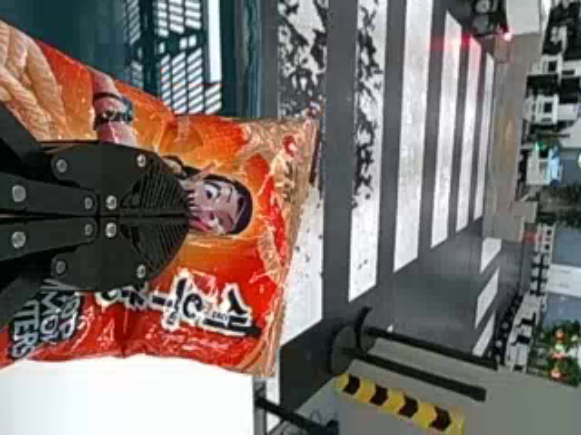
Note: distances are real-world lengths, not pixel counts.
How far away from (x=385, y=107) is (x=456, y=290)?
10.594ft

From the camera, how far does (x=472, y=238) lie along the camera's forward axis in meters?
5.430

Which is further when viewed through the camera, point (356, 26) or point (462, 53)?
point (462, 53)

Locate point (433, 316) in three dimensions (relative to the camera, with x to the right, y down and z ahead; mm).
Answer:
(1572, 1092, 4247)

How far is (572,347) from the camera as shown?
8477mm

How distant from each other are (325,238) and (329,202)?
20.9cm

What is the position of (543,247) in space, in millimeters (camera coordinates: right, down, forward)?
(8341, 991, 12431)

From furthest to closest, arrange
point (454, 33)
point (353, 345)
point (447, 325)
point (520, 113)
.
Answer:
point (520, 113)
point (447, 325)
point (454, 33)
point (353, 345)

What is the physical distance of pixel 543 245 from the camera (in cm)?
1242.7

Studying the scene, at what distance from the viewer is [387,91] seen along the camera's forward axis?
2.688 m

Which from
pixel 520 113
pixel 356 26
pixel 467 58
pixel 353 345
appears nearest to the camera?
pixel 356 26

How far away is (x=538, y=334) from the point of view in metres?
8.955

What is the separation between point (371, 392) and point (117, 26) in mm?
2443

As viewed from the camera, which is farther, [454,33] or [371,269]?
[454,33]

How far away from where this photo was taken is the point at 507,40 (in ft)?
17.382

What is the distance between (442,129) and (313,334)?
2.509m

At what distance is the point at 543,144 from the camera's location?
776.4 centimetres

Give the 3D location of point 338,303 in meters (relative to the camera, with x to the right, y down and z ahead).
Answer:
(0.306, 0.542, 2.462)

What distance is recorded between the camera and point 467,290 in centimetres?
553.2

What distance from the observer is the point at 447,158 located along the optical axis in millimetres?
3986

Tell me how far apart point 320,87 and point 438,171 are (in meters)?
2.210

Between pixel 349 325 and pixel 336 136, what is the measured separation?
1256mm
